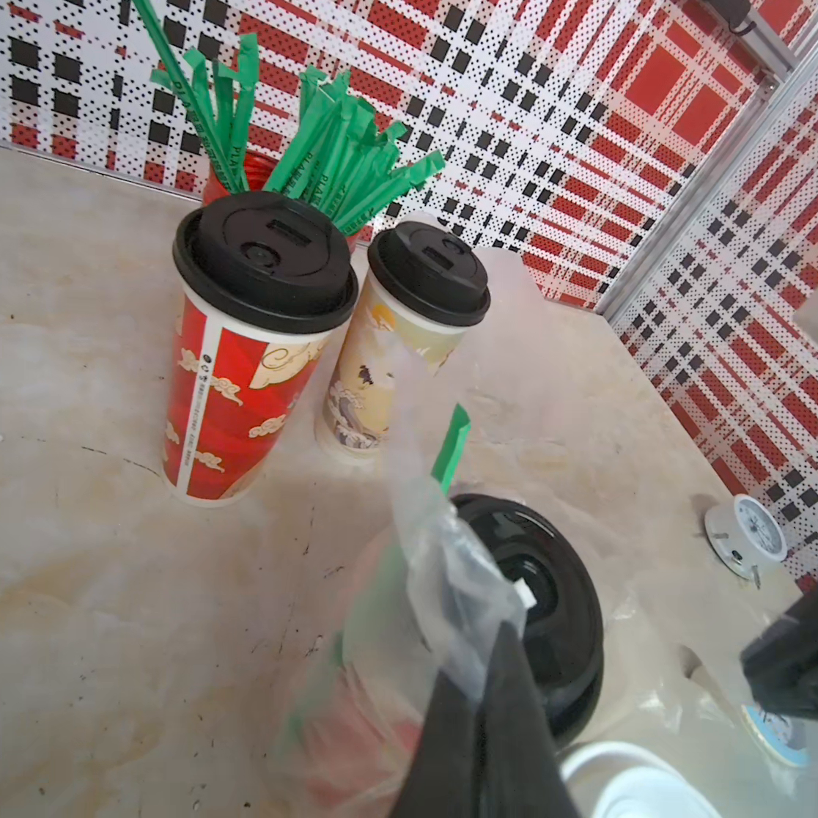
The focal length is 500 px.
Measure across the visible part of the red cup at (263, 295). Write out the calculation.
Actual size ~ 16.5 cm
Edges: (255, 476), (269, 192)
Size in the image = sqrt((269 - 255)**2 + (476 - 192)**2) = 284 px
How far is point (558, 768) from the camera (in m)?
0.063
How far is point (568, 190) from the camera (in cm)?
78.9
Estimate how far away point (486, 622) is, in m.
0.084
